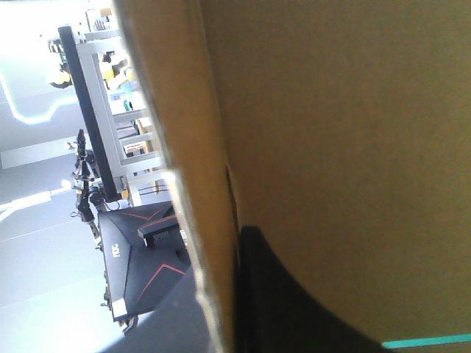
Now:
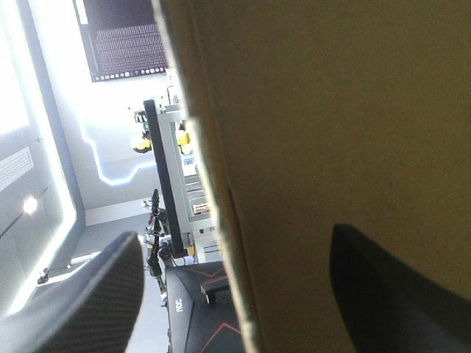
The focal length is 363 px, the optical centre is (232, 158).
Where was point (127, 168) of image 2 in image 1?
[45, 104]
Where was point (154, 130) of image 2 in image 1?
[74, 62]
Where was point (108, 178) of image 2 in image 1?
[23, 116]
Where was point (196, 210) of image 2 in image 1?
[127, 150]
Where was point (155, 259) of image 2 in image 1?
[86, 205]
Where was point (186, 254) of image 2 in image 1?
[120, 197]
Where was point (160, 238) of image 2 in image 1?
[90, 183]
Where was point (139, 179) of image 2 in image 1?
[59, 117]
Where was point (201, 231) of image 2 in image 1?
[135, 174]
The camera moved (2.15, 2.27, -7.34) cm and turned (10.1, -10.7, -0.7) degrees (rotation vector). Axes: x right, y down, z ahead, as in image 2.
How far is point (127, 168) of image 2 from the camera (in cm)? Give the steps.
Same point in image 1: (45, 104)
Lens distortion: small
Without the rotation = (45, 104) rotated by (-10.1, 10.7, 0.7) degrees = (126, 168)
Disparity in x = 126 - 127 = -1 px, too small to triangulate
Depth: about 454.3 cm
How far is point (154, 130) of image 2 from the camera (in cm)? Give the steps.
Same point in image 1: (74, 62)
Lens distortion: small
Without the rotation = (74, 62) rotated by (-10.1, 10.7, 0.7) degrees = (154, 130)
Disparity in x = 154 - 154 = 0 px, too small to triangulate
Depth: about 231.5 cm
